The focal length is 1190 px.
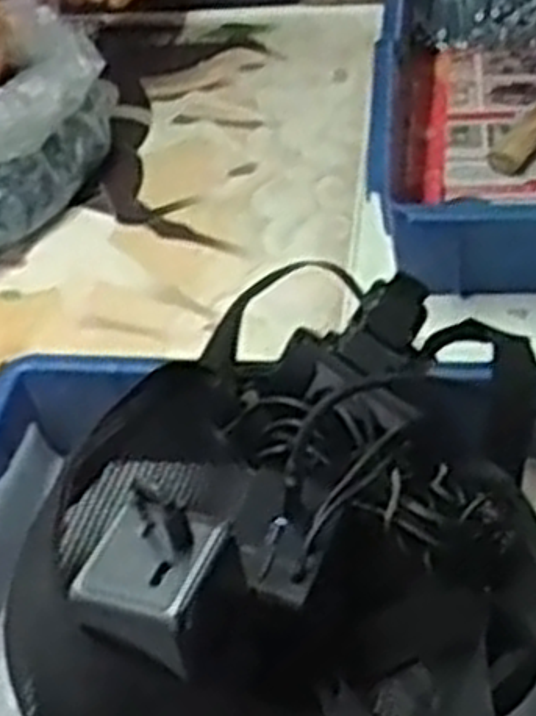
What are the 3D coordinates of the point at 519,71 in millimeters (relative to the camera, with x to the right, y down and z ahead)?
(197, -224, 925)

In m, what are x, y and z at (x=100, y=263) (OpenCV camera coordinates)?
(-0.112, -0.064, 0.818)

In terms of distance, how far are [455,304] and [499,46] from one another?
11.58 inches

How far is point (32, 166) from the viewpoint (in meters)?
0.833

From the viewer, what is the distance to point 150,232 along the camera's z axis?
2.763 ft

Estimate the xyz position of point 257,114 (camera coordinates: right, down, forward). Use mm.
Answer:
(-8, -188, 928)

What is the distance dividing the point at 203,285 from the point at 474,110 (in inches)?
10.25

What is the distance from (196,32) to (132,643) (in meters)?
0.686

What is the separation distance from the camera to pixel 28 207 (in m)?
0.827

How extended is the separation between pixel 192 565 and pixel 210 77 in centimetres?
60.0

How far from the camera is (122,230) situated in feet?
2.775

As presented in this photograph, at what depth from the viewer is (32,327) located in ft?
2.536

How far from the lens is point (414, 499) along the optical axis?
1.809 ft

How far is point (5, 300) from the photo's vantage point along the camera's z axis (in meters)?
0.799

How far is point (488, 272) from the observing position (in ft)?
2.410

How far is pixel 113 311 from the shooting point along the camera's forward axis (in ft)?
2.548
